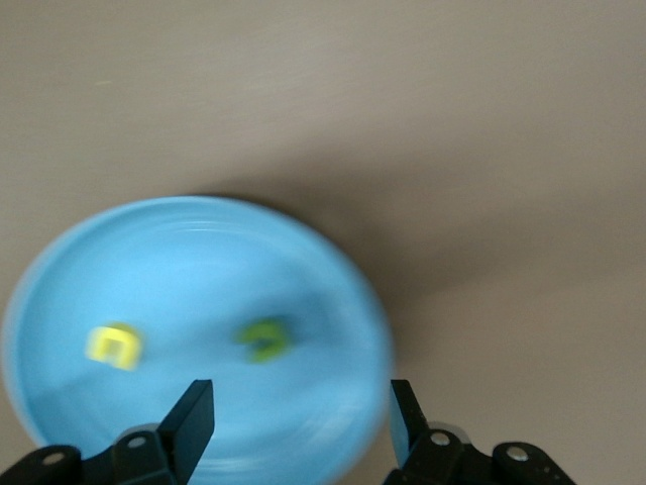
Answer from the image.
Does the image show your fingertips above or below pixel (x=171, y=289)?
In the image, the fingertips are below pixel (x=171, y=289).
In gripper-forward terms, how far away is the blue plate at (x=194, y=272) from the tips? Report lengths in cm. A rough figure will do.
Depth-wise, along the approach, the blue plate at (x=194, y=272) lies in front of the fingers by 5 cm.
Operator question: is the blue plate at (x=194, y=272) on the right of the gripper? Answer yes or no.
No.
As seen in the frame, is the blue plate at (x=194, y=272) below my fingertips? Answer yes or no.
No.
